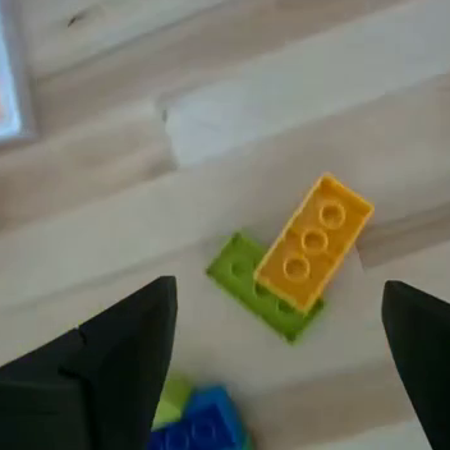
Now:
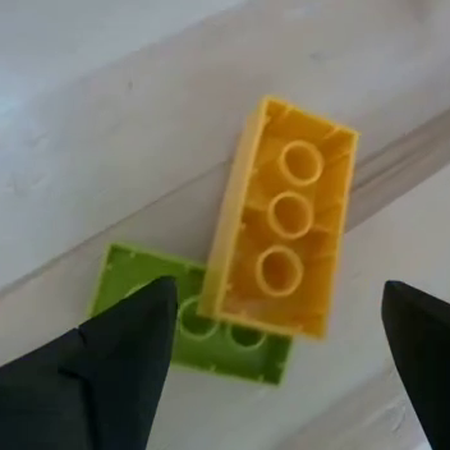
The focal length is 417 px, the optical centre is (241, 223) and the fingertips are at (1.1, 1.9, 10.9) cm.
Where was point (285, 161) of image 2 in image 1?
[322, 212]
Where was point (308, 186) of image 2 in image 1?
[331, 229]
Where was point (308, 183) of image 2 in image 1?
[331, 228]
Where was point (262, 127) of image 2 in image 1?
[314, 190]
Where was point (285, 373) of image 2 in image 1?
[303, 334]
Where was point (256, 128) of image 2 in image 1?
[311, 189]
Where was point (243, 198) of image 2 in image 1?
[289, 225]
